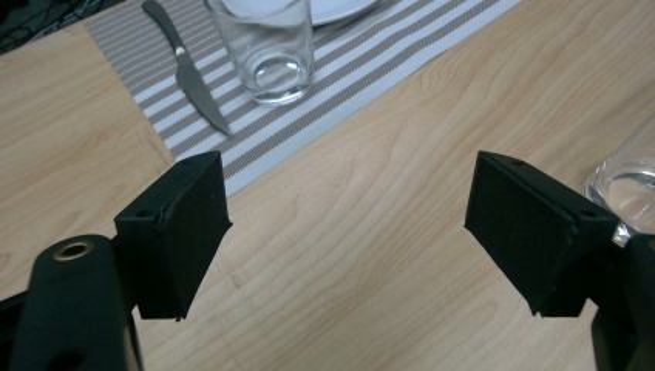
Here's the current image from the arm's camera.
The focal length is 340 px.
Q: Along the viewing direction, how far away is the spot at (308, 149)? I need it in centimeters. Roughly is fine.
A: Approx. 26 centimeters
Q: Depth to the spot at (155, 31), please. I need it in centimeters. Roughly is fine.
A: Approx. 35 centimeters
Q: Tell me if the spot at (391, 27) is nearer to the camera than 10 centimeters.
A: No
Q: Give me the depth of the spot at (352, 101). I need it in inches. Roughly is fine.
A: Approx. 11 inches
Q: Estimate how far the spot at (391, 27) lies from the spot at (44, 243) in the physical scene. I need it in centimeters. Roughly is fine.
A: Approx. 35 centimeters
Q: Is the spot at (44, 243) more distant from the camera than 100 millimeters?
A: Yes
